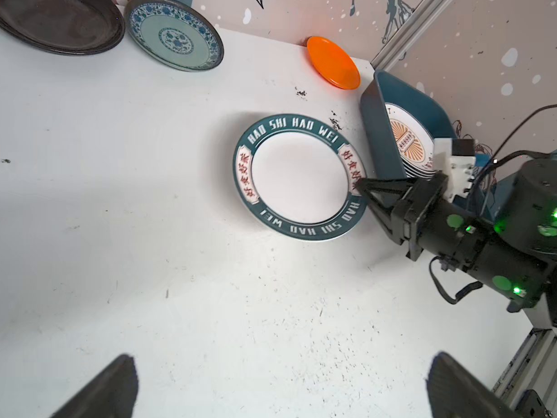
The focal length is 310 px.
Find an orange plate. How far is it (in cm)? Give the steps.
Pixel: (335, 66)
Edges: (308, 39), (357, 87)
Size in pixels = √((357 - 308)² + (87 - 39)²) = 69 px
Actual size ≈ 15.1 cm
Distance from the camera = focal length · actual size / size in pixels = 310 · 15.1 / 69 = 67.8 cm
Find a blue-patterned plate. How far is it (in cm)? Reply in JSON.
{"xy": [170, 30], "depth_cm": 49.1}
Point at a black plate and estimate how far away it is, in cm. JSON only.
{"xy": [46, 5], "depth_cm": 38.7}
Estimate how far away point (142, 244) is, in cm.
31.6
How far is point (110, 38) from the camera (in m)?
0.409
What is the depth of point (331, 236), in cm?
38.8
